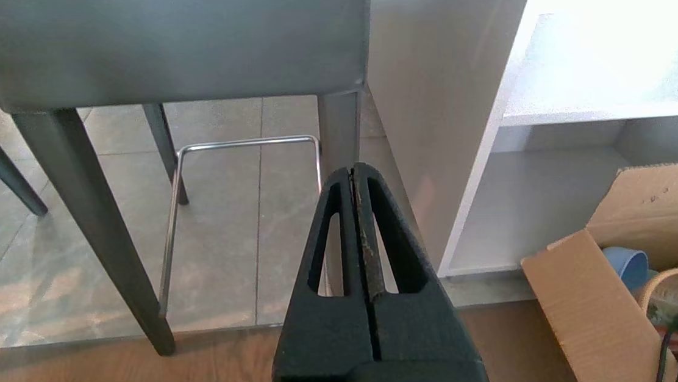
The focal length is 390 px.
Operator: Which is farther out, pixel (216,370) or pixel (13,209)? Return JSON.
Robot: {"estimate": "pixel (13,209)"}
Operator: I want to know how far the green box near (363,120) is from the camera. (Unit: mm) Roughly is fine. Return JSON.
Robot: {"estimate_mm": null}
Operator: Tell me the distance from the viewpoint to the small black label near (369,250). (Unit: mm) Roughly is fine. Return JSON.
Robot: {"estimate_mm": null}
